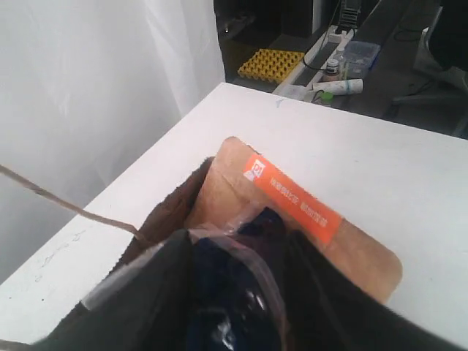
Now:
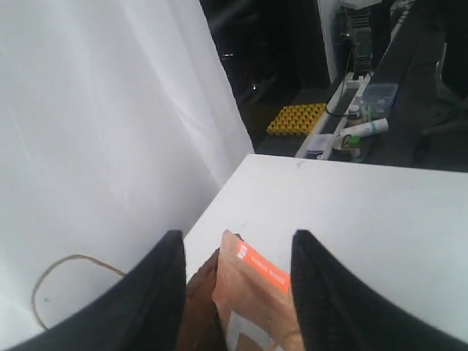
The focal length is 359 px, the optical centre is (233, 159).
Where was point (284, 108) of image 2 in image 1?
[260, 51]
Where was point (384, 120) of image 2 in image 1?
[359, 81]
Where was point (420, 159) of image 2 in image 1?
hidden
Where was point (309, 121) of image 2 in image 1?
[284, 68]
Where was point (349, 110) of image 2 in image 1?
[328, 63]
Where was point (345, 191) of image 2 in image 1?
[328, 138]
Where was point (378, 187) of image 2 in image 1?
[365, 139]
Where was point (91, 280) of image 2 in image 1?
[9, 196]
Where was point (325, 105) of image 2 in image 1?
[303, 55]
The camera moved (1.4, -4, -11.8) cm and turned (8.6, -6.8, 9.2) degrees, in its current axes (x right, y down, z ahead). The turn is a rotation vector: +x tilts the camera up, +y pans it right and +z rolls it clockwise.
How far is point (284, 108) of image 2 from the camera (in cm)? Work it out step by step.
Same point in image 1: (260, 51)
Lens distortion: small
With the camera's turn undone = (260, 51) rotated by (-8.6, 6.8, -9.2) degrees = (289, 100)
Disparity in y = 100 - 108 = -8 px, too small to triangulate
Depth by eye ≈ 270.7 cm
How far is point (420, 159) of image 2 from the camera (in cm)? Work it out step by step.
Same point in image 1: hidden, so can't triangulate
Depth by eye ≈ 190.0 cm
